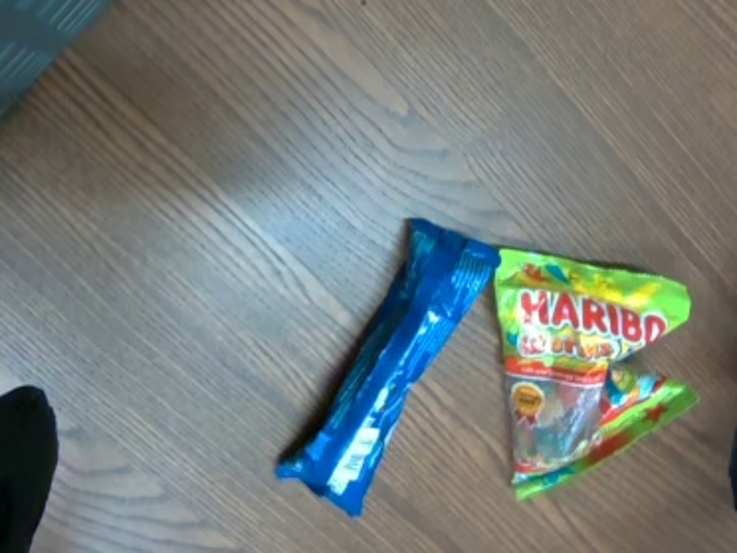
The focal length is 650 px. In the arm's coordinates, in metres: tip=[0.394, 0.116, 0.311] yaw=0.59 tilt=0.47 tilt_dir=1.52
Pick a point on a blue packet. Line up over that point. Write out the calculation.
Blue packet: at (450, 264)
Where the gripper would land: (231, 211)
Gap right in the picture ≈ 0.125 m
Gap up in the picture ≈ -0.029 m
Picture right, in the arm's axes = (cos(yaw), sin(yaw)) = (cos(0.59), sin(0.59)) = (0.831, 0.556)
Picture up, in the arm's axes = (-sin(yaw), cos(yaw)) = (-0.556, 0.831)
Move = gap right × picture right + gap up × picture up = 0.125 × (0.831, 0.556) + (-0.029) × (-0.556, 0.831) = (0.120, 0.045) m
New position = tip + move = (0.394, 0.116) + (0.120, 0.045) = (0.514, 0.161) m
Distance to move = √(0.120² + 0.045²) = 0.128 m
Lined up to begin with (within 0.02 m)? 0.128 ≥ 0.02, so no
